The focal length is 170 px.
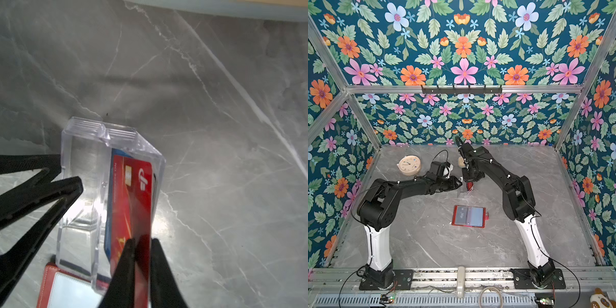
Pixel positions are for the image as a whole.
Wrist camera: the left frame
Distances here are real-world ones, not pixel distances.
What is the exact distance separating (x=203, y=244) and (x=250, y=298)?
3.19 inches

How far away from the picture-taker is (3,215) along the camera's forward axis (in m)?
0.08

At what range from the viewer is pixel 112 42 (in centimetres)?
13.5

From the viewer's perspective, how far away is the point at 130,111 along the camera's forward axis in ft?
0.49

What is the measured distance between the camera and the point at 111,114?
14.9 cm

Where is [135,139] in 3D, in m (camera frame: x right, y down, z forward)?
(-0.017, -0.013, 0.153)

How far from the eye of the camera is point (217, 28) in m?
0.14

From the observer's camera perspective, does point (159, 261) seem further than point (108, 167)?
No

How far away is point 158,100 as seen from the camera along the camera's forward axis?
0.15m

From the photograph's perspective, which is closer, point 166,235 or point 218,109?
point 218,109

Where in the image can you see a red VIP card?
(132, 192)

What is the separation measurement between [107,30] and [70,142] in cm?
9.3

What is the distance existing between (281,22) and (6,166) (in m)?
0.22

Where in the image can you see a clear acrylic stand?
[81, 160]

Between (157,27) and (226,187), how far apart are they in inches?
5.57

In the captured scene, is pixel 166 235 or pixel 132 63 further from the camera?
pixel 166 235

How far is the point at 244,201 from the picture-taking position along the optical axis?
0.560ft

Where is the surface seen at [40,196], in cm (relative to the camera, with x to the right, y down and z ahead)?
(-6.7, 2.4, 9.8)

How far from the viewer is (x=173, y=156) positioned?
6.27 inches
